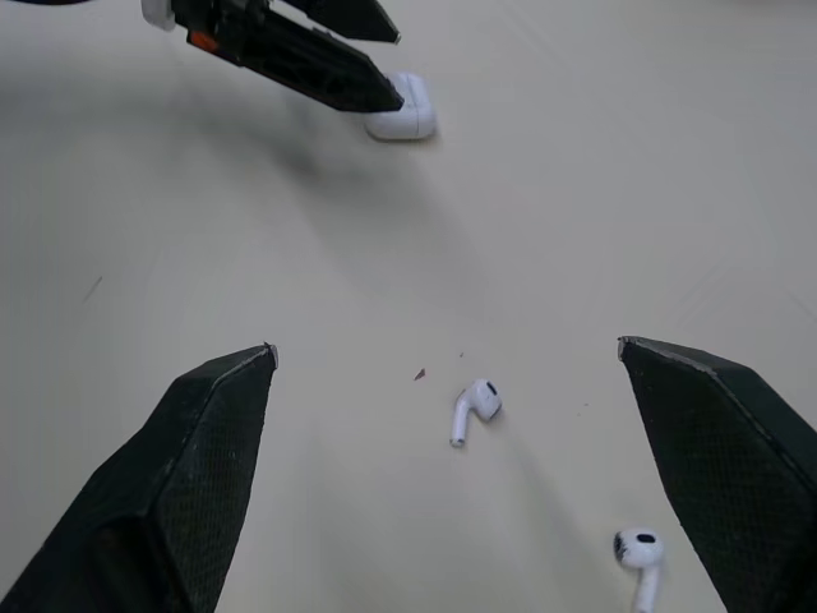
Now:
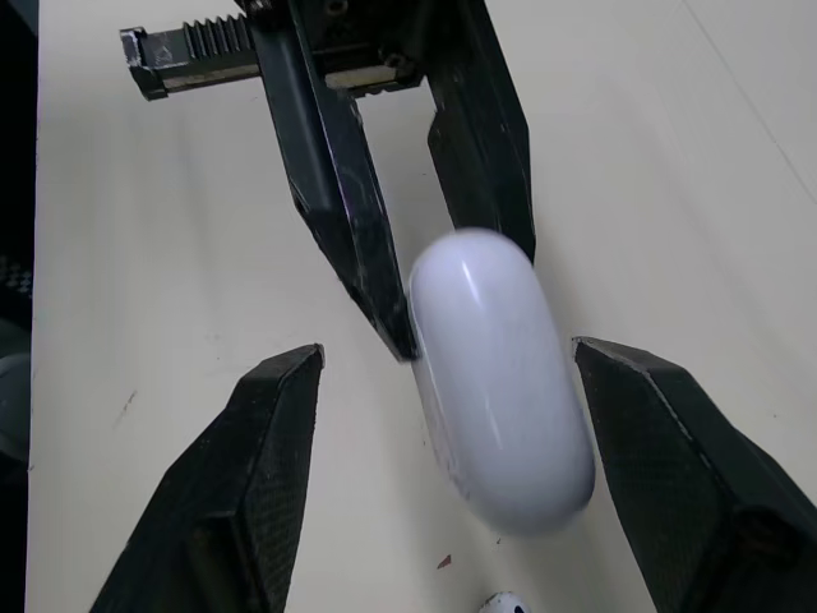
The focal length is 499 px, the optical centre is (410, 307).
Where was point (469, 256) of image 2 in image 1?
moved
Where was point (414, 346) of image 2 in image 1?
[390, 96]
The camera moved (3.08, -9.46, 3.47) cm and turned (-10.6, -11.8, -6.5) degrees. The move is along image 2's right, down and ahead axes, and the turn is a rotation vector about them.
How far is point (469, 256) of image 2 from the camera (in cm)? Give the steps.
In image 1: it moved, so can't triangulate
Depth ≈ 8.9 cm
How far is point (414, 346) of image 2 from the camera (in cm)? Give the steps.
In image 1: (390, 96)
Lens distortion: small
With the camera's turn undone = (390, 96) rotated by (10.6, 11.8, 6.5) degrees = (530, -24)
Shift in y = -24 − 346 = -370 px
Pixels from centre = -24 − 307 = -331 px
Depth = (focal length × move down − pixels from centre × move ahead) ÷ shift = (499 × (-9.46) − (-331) × 3.47) ÷ (-370) = (-4720.54 − (-1148.57)) ÷ (-370) = -3571.97 ÷ (-370) = 9.7 cm
